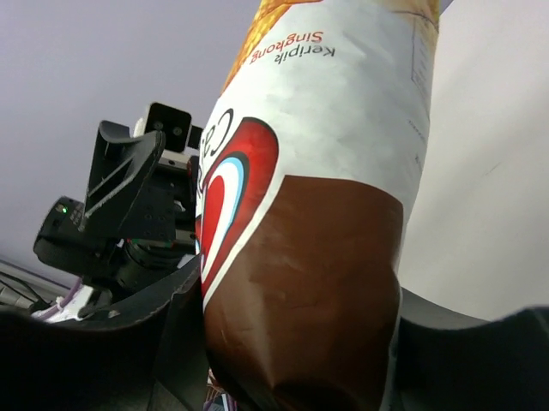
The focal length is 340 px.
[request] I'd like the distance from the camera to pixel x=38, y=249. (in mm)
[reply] ~281 mm
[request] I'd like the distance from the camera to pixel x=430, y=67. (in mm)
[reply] ~108 mm
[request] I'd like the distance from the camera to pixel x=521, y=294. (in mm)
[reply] ~287 mm
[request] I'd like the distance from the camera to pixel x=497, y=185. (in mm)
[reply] ~361 mm
